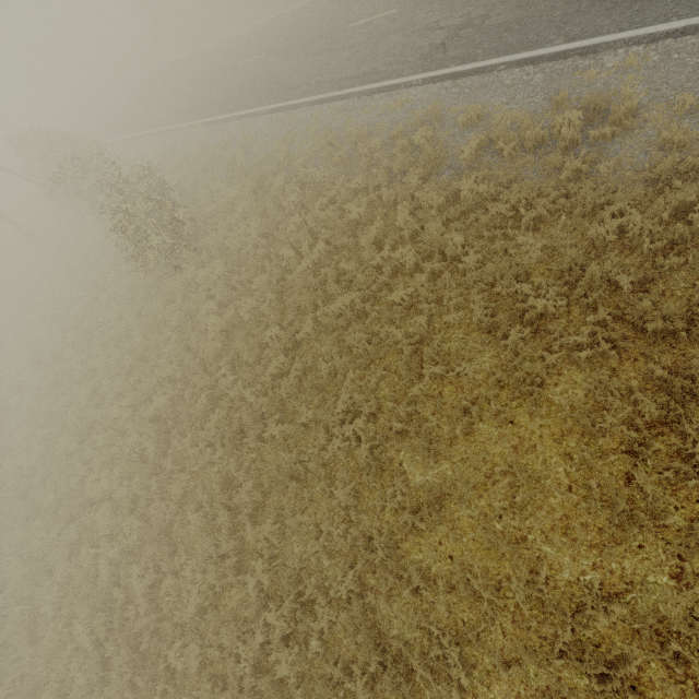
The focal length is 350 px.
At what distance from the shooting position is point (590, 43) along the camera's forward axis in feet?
26.8

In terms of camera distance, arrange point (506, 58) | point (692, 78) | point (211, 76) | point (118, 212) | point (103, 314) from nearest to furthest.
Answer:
point (692, 78) → point (506, 58) → point (118, 212) → point (103, 314) → point (211, 76)

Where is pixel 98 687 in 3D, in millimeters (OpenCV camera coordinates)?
(-5589, 7537, 7793)

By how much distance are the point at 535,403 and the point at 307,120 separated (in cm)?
1284

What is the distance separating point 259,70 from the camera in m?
16.5

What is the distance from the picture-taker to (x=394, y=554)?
6.24 m

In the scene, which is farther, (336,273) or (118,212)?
(118,212)

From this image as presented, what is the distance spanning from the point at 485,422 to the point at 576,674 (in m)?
3.50

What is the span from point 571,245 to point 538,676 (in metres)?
7.05

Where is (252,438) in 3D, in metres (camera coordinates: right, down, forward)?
(-2.32, 2.14, 8.41)

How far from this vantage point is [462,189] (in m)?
8.09

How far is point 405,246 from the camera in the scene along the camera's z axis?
321 inches

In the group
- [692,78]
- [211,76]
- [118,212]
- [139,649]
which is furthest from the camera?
[211,76]

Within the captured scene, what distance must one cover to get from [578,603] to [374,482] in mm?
3462

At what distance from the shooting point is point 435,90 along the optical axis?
1034cm

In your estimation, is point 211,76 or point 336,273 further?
point 211,76

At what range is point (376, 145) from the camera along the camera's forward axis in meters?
10.6

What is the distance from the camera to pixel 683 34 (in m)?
7.23

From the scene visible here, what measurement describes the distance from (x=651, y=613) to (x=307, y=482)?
5.69 meters

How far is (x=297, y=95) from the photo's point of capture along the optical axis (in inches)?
548

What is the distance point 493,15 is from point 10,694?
72.3 feet

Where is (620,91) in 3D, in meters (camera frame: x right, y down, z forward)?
(5.79, -5.51, 7.46)

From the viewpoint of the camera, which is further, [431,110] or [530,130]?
[431,110]
